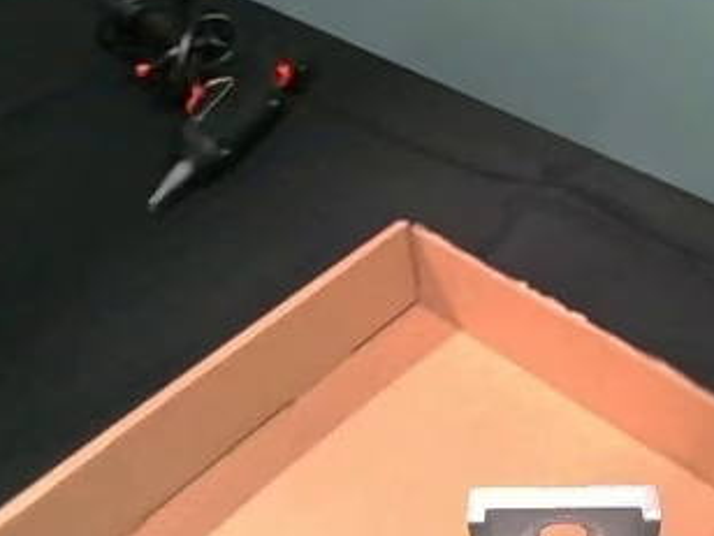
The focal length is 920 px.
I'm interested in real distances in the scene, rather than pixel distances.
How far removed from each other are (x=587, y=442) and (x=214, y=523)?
5.03 inches

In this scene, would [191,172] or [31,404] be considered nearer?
[31,404]

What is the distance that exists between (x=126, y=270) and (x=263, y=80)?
123 millimetres

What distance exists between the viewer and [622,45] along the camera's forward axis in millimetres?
735

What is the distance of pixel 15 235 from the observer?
0.436 meters

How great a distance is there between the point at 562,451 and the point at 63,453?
177mm

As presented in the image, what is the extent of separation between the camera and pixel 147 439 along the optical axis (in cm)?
30.0

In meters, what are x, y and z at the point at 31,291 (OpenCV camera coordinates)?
(-0.135, 0.010, 0.407)

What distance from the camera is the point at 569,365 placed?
1.028 ft

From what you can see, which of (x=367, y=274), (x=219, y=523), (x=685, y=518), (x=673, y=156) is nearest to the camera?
(x=685, y=518)

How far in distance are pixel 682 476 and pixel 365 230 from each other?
178 mm

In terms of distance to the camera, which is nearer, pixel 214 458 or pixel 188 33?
pixel 214 458

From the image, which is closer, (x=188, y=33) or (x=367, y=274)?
(x=367, y=274)

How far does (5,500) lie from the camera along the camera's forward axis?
0.331 m

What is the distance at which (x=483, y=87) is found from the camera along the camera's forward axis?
0.905 metres

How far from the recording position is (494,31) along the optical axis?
844 mm

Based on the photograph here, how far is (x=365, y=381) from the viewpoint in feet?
1.127

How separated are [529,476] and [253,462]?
0.312 ft

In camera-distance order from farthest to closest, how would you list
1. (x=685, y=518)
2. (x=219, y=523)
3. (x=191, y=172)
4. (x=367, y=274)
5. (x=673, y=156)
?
(x=673, y=156), (x=191, y=172), (x=367, y=274), (x=219, y=523), (x=685, y=518)

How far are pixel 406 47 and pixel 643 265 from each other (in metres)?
0.642

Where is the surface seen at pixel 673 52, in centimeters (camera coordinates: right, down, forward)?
(25.1, -17.2, 69.8)

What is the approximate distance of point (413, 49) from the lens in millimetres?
958

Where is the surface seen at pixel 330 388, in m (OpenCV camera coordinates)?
(-0.009, 0.044, 0.343)
